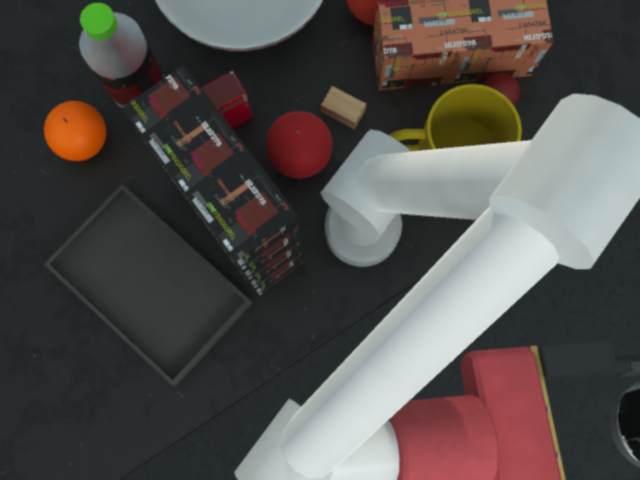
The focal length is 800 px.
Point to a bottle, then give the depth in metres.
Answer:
(117,53), 0.738 metres

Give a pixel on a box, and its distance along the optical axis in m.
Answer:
[457,40], 0.782 m

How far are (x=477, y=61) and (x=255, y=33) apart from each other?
0.242 metres

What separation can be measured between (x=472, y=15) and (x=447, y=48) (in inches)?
1.70

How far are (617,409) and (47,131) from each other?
60.5 cm

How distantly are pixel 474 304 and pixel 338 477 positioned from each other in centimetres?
19.4

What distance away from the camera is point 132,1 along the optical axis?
2.903ft

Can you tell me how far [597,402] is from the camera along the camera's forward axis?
148.3 cm

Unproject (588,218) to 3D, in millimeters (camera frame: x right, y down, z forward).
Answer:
(123, -10, 366)

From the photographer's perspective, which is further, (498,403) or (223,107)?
(223,107)

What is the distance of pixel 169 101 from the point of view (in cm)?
62.9

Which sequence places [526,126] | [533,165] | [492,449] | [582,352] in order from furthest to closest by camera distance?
[526,126]
[582,352]
[492,449]
[533,165]

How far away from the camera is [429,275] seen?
17.55 inches

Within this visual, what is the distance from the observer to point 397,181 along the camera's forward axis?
0.546m

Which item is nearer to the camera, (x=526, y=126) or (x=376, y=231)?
(x=376, y=231)

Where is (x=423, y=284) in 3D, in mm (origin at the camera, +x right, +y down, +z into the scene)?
(58, 25, 448)

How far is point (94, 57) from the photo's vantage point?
2.433 ft

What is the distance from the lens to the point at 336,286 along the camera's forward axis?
2.704ft

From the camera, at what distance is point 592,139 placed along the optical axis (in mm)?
371
